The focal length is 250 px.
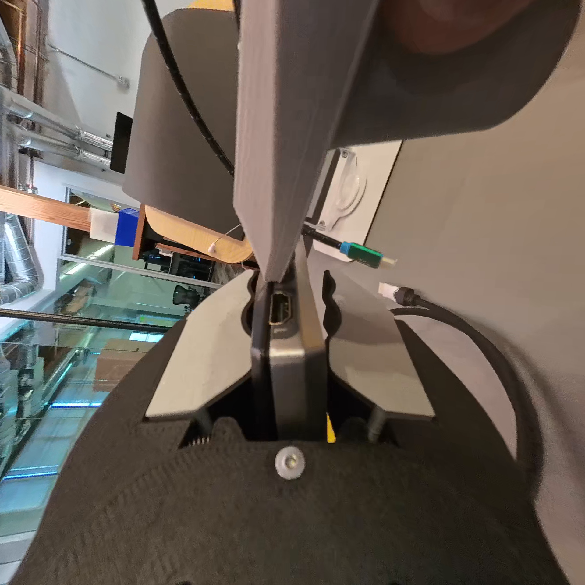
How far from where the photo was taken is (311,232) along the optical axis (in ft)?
1.478

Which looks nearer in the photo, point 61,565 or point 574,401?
point 61,565

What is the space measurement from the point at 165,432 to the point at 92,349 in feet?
18.368

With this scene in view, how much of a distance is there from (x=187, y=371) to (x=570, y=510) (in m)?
0.252

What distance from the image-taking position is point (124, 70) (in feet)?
10.935

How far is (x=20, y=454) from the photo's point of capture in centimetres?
400.4

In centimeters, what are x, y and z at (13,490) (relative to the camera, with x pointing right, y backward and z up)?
(-409.4, -359.9, -289.7)

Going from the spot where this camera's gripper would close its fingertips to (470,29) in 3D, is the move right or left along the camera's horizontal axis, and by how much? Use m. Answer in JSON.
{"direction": "right", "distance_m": 0.029}

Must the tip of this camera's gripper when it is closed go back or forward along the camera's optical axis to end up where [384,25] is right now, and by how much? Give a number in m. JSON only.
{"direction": "back", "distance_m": 0.104}

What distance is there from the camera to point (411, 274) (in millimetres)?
296

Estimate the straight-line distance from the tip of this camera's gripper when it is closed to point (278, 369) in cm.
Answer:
9.3

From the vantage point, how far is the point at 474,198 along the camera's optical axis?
0.245m

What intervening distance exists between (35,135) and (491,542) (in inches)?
155.77

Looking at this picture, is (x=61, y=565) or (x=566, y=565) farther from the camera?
(x=566, y=565)

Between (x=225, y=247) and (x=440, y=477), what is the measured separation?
37.2 cm

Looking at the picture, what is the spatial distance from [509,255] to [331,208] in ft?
1.047

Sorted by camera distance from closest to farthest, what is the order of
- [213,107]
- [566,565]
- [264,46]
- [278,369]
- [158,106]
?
[264,46] < [278,369] < [566,565] < [213,107] < [158,106]

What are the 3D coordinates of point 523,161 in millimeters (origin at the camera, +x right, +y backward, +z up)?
(202, -214, 114)

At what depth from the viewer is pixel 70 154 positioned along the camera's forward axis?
317.9cm

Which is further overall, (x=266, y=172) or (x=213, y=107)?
(x=213, y=107)

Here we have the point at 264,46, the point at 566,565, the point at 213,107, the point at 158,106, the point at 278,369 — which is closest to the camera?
the point at 264,46

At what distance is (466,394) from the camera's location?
66 mm

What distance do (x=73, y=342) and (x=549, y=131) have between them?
539.6cm

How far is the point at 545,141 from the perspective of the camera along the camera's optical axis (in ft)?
0.667

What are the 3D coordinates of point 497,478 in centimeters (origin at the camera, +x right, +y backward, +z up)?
(4.2, -5.0, -3.8)

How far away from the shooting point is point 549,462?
0.168 m

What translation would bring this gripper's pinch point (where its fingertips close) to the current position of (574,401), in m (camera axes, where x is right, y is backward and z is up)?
(0.187, -0.020, -0.083)
